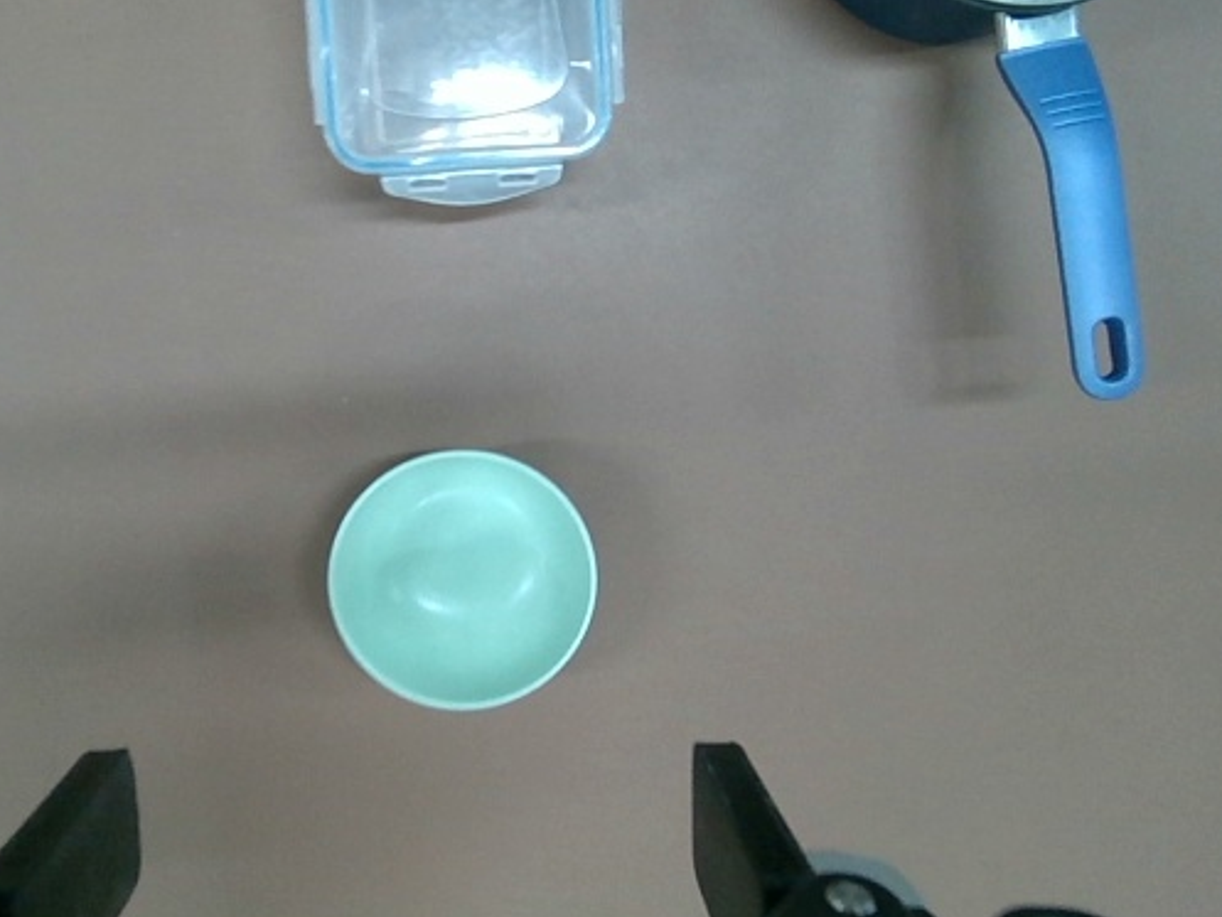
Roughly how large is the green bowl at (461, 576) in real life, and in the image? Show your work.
Real size ≈ 13.8 cm
Opposite edges: (328, 581), (598, 581)
Size in pixels = 598 - 328 = 270 px
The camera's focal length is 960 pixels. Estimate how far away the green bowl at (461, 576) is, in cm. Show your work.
Depth = focal length * real size / size in pixels = 960 * 13.8 / 270 = 49.1 cm
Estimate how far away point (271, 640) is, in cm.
53.2
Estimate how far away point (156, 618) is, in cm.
52.9
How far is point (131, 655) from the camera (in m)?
0.53
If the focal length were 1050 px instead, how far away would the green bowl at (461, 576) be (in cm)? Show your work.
Depth = focal length * real size / size in pixels = 1050 * 13.8 / 270 = 53.7 cm
